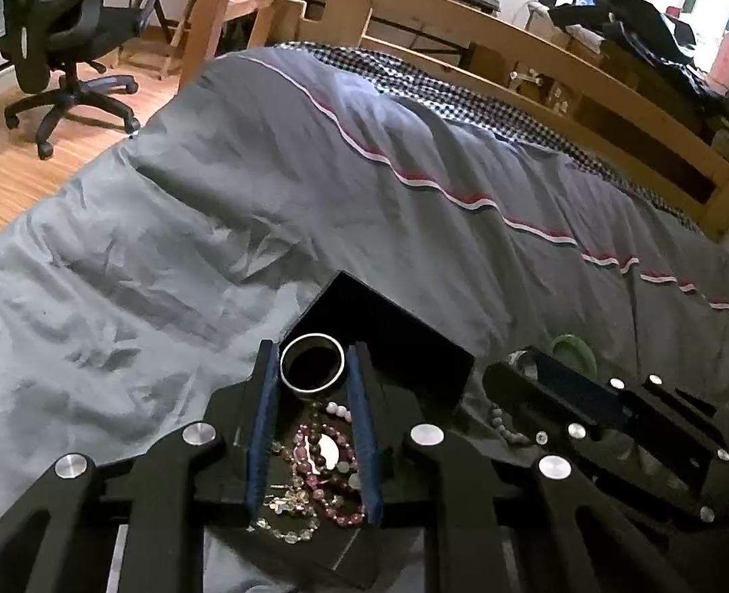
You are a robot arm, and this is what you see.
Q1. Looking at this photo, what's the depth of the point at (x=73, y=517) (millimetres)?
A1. 49 mm

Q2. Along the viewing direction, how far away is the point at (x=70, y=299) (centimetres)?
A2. 22.2 cm

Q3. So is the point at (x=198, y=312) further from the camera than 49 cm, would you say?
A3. no

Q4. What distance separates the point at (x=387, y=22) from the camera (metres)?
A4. 1.712 m

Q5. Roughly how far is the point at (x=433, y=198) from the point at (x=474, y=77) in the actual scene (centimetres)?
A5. 52.1 cm

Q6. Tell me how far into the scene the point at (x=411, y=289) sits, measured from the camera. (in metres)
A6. 0.377 m

